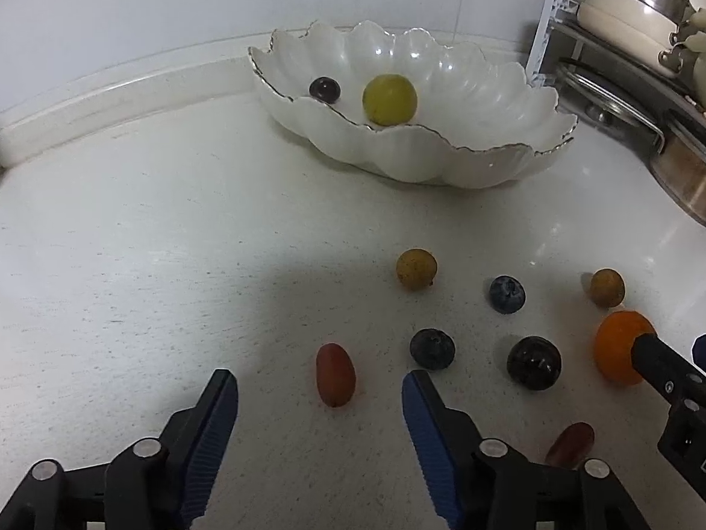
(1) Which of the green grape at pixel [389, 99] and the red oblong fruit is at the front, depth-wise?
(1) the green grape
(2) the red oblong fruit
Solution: 2
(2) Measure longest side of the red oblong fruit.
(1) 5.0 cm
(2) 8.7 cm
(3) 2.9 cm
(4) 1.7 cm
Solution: 3
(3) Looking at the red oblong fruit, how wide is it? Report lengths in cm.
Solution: 1.8 cm
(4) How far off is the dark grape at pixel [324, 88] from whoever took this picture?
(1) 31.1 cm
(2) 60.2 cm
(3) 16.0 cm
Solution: 1
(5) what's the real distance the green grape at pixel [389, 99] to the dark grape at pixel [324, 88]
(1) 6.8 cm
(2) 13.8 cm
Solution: 1
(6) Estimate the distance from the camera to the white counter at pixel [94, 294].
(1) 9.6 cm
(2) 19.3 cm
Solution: 2
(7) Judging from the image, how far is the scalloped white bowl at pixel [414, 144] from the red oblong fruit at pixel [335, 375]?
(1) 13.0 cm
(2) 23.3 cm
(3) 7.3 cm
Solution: 1
